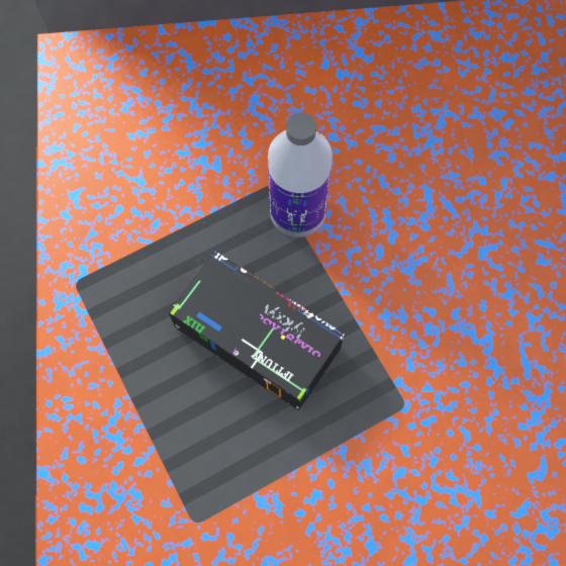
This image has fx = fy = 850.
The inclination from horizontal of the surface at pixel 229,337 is 0°.
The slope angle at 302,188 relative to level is 89°.
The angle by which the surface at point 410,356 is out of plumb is 90°.
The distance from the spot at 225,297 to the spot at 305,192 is 5.6 inches.
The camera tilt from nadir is 20°.
